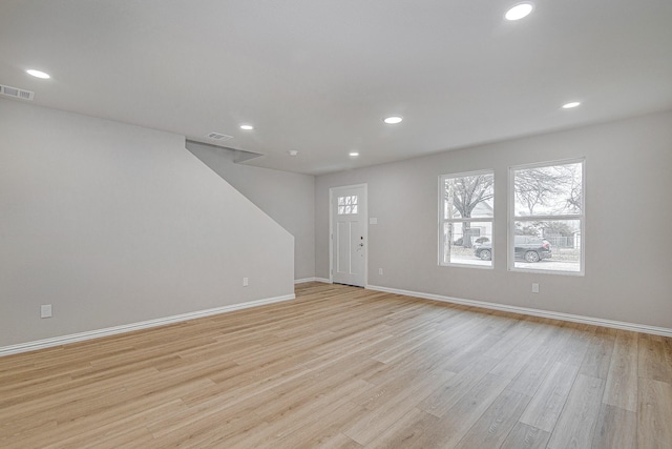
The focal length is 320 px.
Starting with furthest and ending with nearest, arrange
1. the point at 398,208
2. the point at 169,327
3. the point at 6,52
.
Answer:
the point at 398,208, the point at 169,327, the point at 6,52

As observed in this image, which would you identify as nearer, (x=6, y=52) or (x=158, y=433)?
(x=158, y=433)

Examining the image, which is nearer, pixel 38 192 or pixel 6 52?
pixel 6 52

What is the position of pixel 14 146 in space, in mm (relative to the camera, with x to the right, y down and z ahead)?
(-3214, -776, 3156)

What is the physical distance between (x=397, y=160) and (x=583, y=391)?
4331 millimetres

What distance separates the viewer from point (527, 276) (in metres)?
4.43

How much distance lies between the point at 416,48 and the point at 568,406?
269 cm

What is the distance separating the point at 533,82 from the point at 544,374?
8.17 feet

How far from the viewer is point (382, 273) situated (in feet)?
20.2

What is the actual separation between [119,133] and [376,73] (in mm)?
3143

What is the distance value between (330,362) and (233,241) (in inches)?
102

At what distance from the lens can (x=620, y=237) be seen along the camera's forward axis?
3.76m

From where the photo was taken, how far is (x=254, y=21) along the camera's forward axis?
1961 mm

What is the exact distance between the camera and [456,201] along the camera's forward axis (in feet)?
17.2

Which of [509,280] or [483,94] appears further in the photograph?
[509,280]

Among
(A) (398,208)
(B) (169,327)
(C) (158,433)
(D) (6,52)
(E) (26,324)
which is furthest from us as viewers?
(A) (398,208)

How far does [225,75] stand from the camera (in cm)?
267

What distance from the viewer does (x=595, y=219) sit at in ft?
12.8

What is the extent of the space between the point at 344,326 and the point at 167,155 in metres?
3.17

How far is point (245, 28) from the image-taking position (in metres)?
2.04

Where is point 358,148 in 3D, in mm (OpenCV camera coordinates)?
(358, -1198, 5008)

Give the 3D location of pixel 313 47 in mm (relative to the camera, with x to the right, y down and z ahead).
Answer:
(-160, -1249, 2238)

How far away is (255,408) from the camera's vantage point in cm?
212
